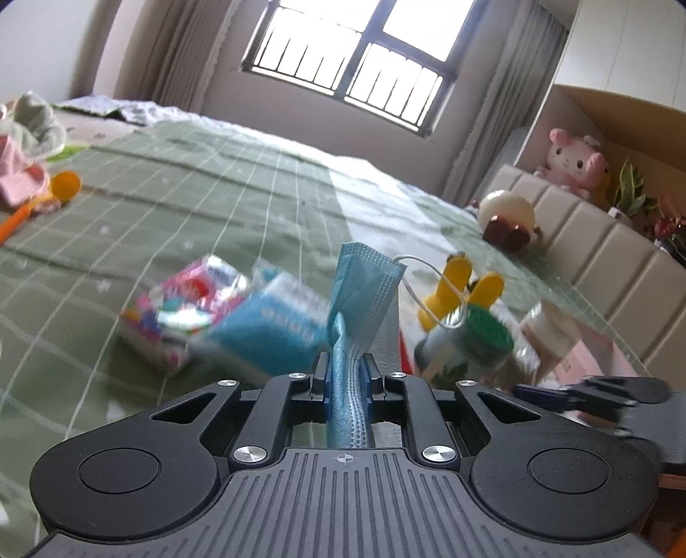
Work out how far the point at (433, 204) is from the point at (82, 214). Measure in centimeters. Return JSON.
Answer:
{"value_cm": 111.7}
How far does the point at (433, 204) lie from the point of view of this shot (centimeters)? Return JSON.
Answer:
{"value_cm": 116.3}
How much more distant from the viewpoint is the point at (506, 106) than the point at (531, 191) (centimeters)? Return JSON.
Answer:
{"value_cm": 66.5}
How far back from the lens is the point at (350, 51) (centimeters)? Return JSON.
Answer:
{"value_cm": 177.8}
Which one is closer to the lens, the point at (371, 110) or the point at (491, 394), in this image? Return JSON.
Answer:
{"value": "point at (491, 394)"}
